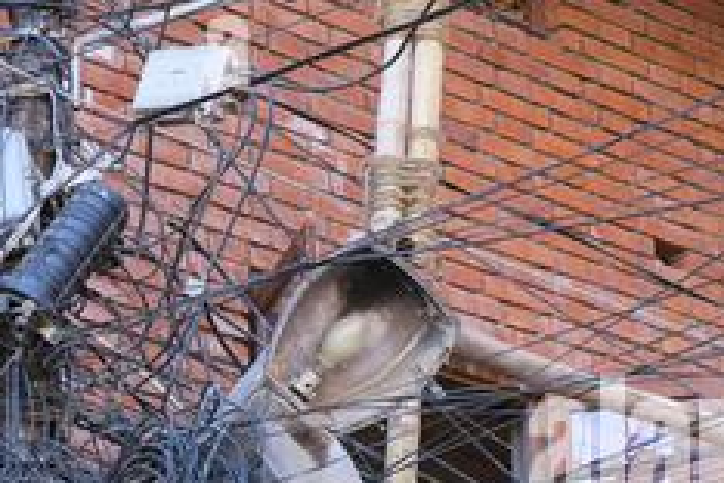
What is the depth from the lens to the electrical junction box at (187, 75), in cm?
818.8
